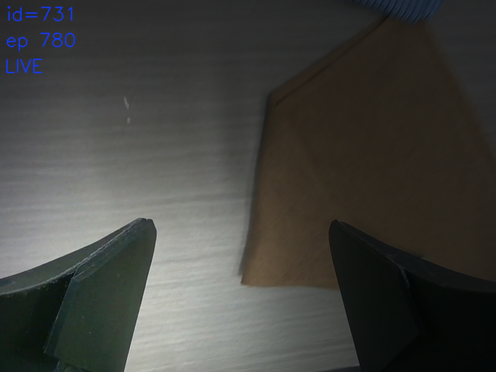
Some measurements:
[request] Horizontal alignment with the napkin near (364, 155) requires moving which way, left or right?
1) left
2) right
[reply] 2) right
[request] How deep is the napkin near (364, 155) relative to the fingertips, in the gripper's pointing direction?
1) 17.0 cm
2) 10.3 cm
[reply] 1) 17.0 cm
